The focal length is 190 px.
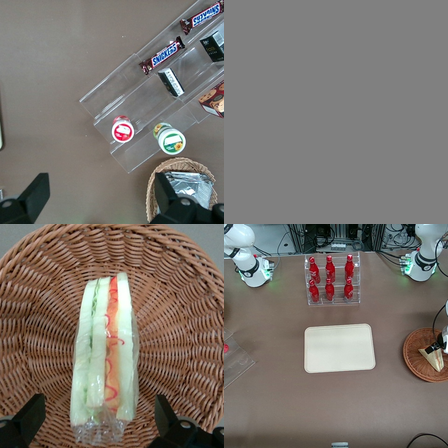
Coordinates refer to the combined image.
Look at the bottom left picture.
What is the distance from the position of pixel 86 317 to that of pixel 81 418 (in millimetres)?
81

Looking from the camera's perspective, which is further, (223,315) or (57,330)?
(57,330)

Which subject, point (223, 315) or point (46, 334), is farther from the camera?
point (46, 334)

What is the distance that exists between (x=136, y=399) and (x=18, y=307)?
0.173 meters

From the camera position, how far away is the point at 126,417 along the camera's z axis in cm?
13.1

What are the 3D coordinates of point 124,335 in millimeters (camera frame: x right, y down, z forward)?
(10, -1, 152)

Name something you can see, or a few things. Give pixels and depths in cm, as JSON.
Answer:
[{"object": "triangular plastic-wrapped sandwich", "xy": [104, 354], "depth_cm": 14.5}, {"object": "round reddish-brown wicker basket", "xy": [191, 340], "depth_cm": 23.5}]

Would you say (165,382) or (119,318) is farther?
(165,382)

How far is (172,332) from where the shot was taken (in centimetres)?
23.2

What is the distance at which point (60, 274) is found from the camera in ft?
0.741

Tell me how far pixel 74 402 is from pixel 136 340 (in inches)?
2.74

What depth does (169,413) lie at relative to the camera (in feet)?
0.383

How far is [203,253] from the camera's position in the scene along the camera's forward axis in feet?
0.577

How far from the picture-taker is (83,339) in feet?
0.510

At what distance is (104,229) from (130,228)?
2.5 centimetres

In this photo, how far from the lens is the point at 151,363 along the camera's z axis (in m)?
0.241

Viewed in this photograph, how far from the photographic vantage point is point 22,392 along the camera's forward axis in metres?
0.242

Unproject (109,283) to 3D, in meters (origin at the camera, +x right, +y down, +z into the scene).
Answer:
(-0.002, -0.051, 0.181)
